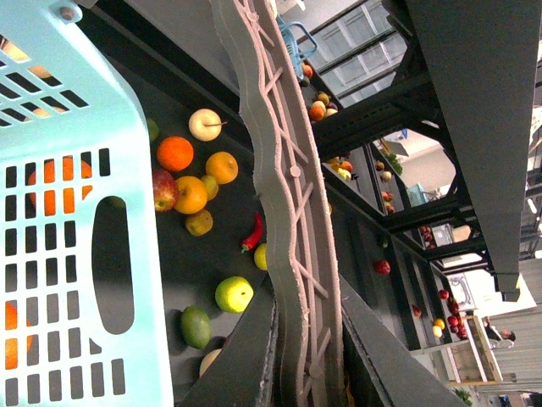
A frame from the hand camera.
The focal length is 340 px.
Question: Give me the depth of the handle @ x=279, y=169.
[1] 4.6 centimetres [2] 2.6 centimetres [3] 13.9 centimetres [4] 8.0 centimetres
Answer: 4

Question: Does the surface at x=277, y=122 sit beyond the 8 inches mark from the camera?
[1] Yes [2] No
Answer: 2

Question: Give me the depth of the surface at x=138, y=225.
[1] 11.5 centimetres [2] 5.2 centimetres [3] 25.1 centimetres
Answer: 3

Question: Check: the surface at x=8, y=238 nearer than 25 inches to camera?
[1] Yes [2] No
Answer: 1

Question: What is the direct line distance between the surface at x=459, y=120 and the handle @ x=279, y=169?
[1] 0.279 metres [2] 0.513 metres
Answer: 2

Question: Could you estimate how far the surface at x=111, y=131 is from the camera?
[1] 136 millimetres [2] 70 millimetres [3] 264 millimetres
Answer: 3

